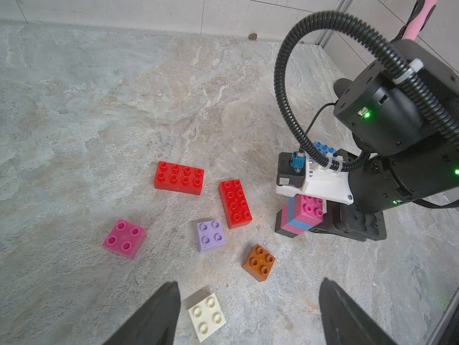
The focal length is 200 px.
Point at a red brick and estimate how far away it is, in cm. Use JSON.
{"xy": [235, 203], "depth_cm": 28.3}
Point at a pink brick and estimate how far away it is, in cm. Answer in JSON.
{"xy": [123, 239], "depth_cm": 21.8}
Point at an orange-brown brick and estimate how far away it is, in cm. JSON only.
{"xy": [258, 261], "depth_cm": 25.3}
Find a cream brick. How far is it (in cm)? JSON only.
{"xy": [207, 315], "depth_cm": 21.1}
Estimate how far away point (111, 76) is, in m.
0.334
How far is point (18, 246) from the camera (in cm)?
20.0
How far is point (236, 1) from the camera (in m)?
0.494
